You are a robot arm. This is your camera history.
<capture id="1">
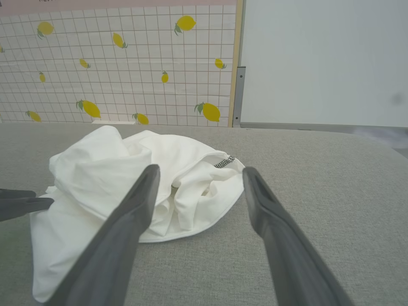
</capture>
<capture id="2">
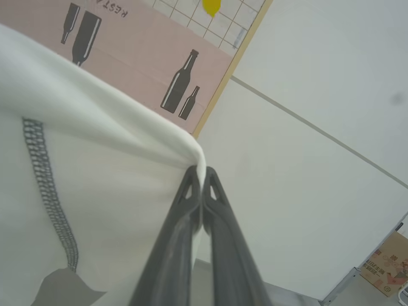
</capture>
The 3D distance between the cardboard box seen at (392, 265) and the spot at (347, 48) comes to 1376 mm.
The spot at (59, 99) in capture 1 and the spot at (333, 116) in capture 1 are 1372 mm apart.
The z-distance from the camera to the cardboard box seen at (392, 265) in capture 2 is 1288 mm.
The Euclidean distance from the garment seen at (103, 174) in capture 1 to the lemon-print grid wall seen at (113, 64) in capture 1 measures 851 mm.
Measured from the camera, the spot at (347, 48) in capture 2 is 673 mm away.
